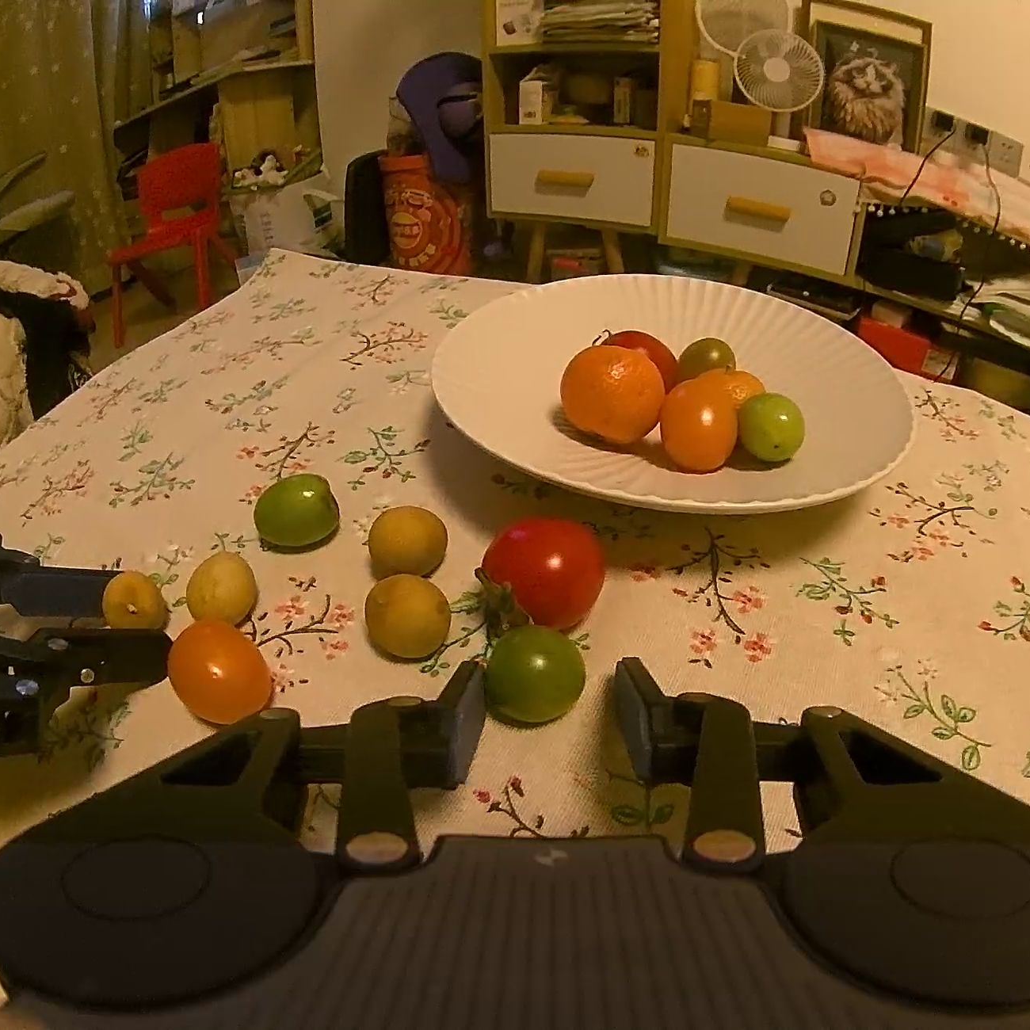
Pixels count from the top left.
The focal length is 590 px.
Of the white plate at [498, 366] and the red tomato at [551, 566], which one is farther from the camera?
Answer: the white plate
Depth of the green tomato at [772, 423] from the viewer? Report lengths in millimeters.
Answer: 207 millimeters
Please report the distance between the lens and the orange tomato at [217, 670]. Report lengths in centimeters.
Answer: 15.0 centimeters
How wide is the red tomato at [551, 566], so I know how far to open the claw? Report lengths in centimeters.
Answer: 3.5 centimeters
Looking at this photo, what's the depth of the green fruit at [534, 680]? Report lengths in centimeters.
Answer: 15.1 centimeters
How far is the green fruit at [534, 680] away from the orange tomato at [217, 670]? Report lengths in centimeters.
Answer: 9.3 centimeters
